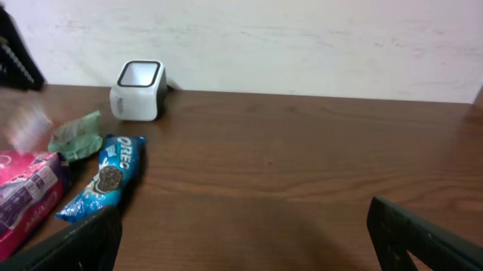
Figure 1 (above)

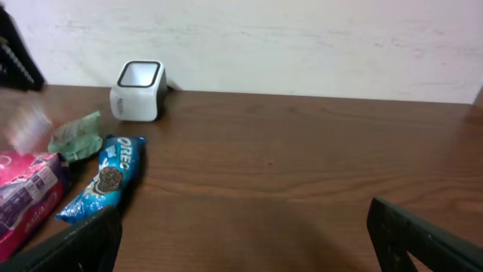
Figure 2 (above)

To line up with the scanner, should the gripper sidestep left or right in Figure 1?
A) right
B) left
B
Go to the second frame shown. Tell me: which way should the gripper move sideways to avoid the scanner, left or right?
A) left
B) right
B
